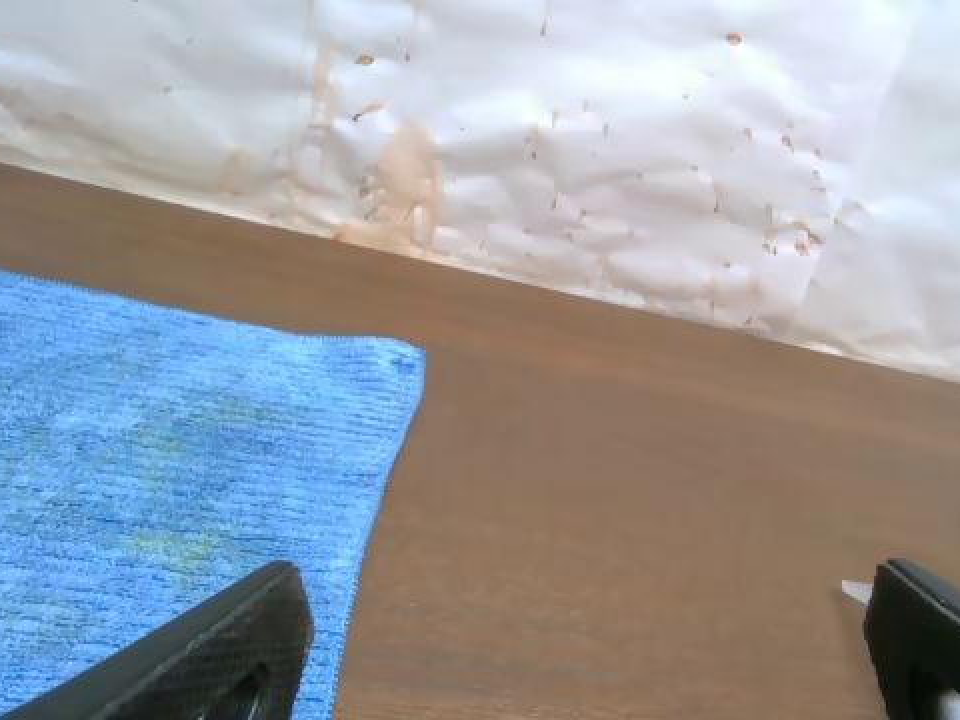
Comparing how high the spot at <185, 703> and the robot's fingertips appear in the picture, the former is lower.
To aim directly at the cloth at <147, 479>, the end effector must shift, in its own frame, down.
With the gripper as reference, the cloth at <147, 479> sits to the left.
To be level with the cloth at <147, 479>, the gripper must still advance 16.2 centimeters.
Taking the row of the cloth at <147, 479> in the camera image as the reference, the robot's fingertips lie below it.
